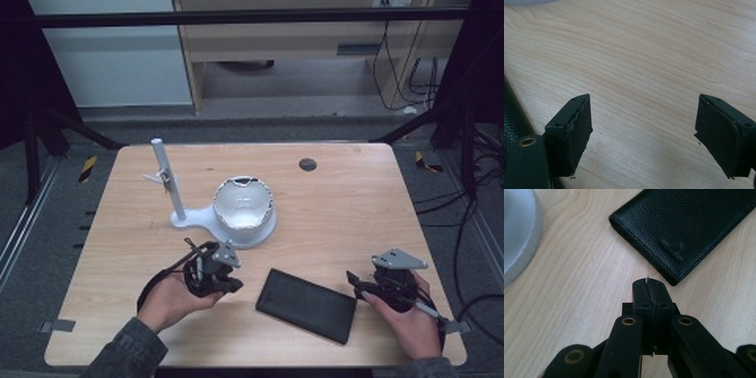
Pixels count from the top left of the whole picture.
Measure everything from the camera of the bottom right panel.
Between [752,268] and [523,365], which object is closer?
[523,365]

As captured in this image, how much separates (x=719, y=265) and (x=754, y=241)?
5.1 cm

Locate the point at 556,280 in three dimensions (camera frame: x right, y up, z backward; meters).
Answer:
(-0.070, 0.003, -0.165)

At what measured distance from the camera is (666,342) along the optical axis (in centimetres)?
8.2

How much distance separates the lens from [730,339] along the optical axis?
6.21 inches

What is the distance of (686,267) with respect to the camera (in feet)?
0.521

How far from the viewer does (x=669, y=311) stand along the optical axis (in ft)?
0.260

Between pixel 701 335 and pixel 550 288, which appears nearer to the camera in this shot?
pixel 701 335

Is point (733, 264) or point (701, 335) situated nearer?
point (701, 335)

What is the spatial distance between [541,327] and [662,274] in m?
0.121

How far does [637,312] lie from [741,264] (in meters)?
0.150

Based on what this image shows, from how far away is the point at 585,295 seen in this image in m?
0.163

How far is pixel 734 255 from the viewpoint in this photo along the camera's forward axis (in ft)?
0.588

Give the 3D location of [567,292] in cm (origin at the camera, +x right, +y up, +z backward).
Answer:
(-5.9, -0.9, -16.3)

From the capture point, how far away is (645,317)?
8.0cm

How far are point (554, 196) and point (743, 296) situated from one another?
22.2cm

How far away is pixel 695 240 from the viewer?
0.543ft
